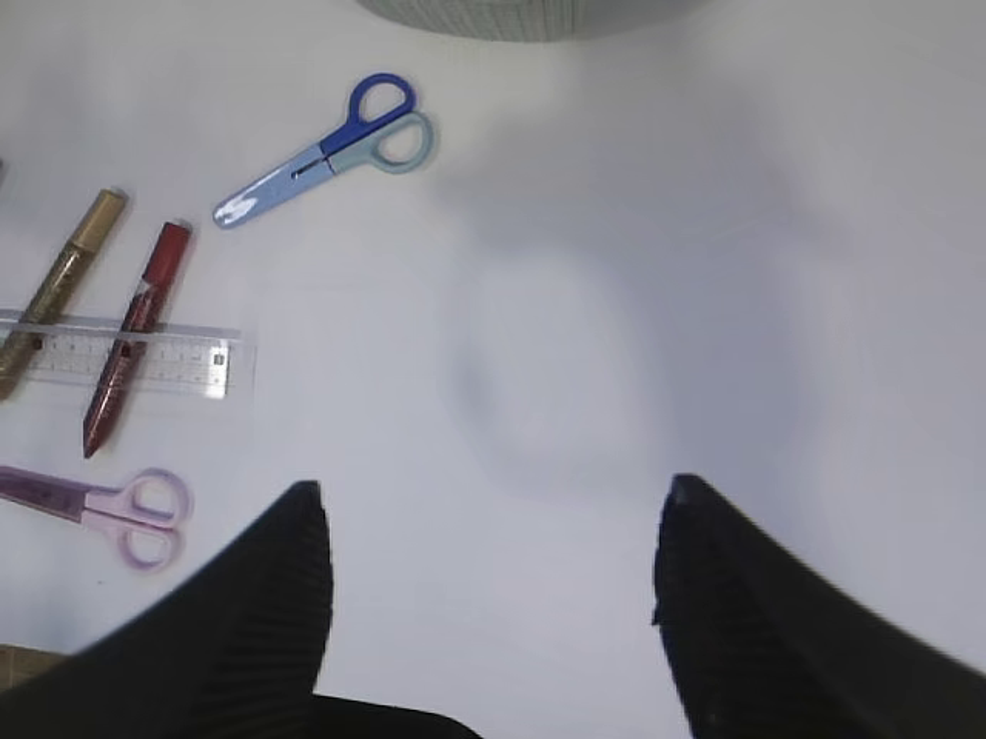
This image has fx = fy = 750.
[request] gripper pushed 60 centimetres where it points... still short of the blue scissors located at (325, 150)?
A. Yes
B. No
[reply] B.
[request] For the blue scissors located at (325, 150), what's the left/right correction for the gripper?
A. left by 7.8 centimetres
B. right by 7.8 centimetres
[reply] A.
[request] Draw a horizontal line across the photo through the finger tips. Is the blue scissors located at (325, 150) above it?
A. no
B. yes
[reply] B.
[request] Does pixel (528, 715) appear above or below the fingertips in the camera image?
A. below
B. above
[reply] A.
